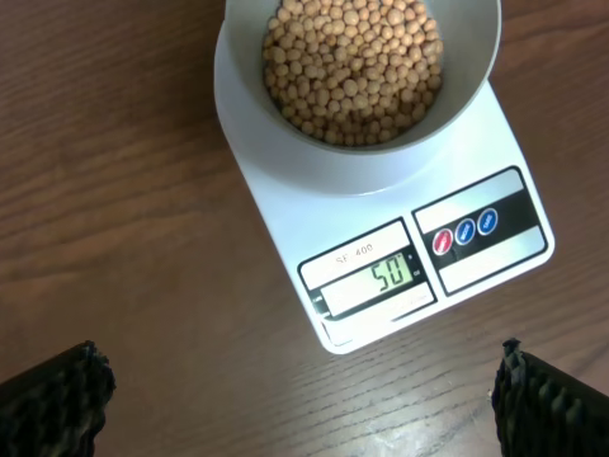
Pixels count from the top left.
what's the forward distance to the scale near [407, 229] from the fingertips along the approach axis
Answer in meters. approximately 0.145 m
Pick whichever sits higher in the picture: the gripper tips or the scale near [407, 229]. the scale near [407, 229]
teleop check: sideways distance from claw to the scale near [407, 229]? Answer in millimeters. 60 mm to the right
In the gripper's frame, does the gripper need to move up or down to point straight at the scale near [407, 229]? down
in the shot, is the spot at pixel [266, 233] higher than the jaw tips yes
